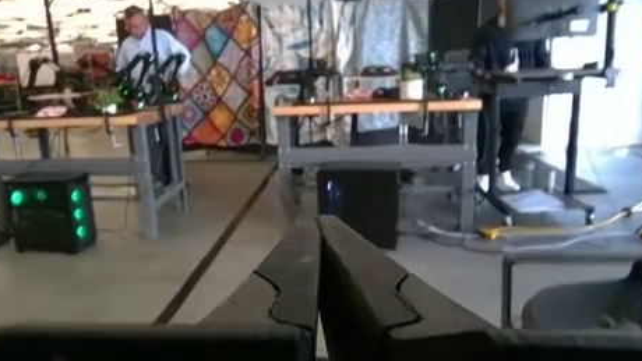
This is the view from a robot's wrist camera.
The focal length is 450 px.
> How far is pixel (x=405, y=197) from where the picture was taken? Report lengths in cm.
approx. 317 cm
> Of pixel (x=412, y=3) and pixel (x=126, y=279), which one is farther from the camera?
pixel (x=412, y=3)
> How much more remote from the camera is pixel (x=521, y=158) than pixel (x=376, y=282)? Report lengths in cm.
approx. 343 cm
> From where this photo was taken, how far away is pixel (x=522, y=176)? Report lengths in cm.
approx. 328 cm
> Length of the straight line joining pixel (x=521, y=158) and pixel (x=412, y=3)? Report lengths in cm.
approx. 175 cm
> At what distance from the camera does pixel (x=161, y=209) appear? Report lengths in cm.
approx. 338 cm
